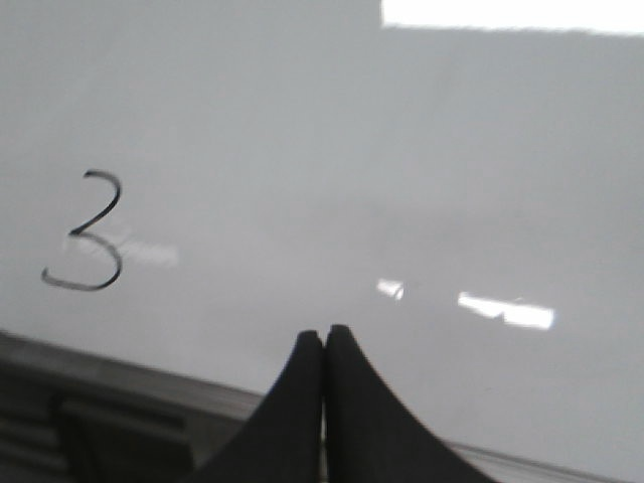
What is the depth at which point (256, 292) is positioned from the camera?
0.332m

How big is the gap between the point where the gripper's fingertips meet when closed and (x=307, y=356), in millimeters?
20

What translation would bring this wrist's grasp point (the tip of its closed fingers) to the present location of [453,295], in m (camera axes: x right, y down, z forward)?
(0.078, 0.008, 0.186)

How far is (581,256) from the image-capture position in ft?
0.947

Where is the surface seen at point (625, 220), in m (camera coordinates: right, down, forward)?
(0.171, -0.006, 0.284)

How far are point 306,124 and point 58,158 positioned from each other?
0.192m

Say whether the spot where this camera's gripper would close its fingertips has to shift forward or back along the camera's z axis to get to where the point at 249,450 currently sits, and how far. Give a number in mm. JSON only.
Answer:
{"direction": "back", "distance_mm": 48}

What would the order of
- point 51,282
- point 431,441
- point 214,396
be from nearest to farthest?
point 431,441 < point 214,396 < point 51,282

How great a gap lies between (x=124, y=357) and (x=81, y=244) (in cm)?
8.9

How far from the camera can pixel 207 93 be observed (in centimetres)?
34.3

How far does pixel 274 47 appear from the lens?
331mm

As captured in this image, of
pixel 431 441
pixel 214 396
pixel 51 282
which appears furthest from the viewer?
pixel 51 282

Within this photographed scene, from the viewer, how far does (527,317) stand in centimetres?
29.4

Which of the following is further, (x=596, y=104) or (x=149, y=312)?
(x=149, y=312)

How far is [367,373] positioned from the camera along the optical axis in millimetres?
92

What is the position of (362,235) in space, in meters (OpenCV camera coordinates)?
(0.024, 0.003, 0.317)

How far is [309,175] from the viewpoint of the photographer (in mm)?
325

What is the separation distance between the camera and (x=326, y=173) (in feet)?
1.059

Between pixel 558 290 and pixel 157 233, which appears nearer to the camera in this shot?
pixel 558 290

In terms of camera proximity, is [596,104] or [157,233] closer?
[596,104]

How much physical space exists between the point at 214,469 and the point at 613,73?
0.308m

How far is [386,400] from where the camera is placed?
0.272ft

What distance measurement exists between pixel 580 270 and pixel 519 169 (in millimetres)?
68

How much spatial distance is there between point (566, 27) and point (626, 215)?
114 millimetres

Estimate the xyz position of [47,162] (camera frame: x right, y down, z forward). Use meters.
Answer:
(-0.208, -0.051, 0.372)

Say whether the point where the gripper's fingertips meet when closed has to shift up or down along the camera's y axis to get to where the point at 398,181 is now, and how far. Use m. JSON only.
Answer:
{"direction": "up", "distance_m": 0.063}

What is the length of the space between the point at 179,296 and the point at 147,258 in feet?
0.120
